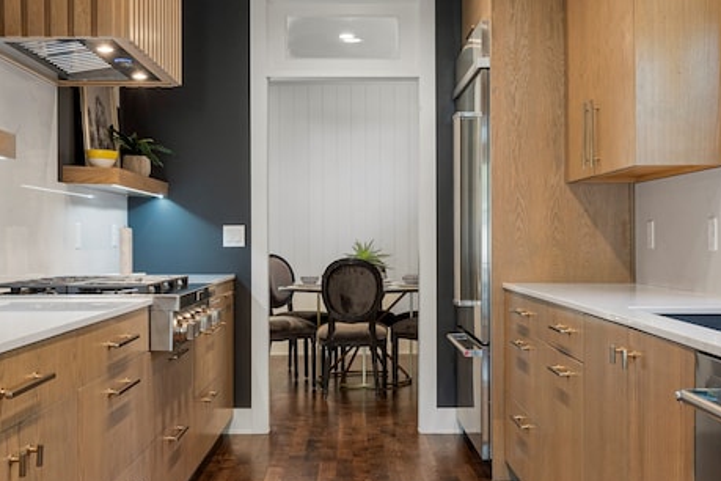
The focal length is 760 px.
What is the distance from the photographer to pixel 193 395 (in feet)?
10.4

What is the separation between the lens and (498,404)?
3421 millimetres

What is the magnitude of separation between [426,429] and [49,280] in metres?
2.30

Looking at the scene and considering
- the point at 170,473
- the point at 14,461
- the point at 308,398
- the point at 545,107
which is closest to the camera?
the point at 14,461

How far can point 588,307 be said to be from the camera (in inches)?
85.4

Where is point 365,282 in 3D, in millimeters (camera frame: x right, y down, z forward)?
(34, 293, 5315)

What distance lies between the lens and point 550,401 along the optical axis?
2.64 meters

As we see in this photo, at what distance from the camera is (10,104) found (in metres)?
2.87

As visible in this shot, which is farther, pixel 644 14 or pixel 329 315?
pixel 329 315

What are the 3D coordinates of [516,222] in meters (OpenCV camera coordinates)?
(0.70, -0.08, 3.43)

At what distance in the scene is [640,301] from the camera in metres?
2.38

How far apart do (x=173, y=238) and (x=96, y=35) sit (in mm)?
2000

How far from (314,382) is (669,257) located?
329 cm

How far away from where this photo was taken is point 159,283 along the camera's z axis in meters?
2.68

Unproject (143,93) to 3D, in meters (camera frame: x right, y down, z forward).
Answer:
(-1.23, -0.83, 4.34)

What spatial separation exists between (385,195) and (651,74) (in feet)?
15.6

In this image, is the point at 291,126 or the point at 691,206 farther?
the point at 291,126

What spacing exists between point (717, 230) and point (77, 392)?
6.99ft

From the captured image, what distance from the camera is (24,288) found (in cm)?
248

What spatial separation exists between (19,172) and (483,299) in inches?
79.7

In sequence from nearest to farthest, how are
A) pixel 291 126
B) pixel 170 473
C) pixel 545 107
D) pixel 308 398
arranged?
pixel 170 473, pixel 545 107, pixel 308 398, pixel 291 126

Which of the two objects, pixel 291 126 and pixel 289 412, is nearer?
pixel 289 412

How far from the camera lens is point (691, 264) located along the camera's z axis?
9.27 feet
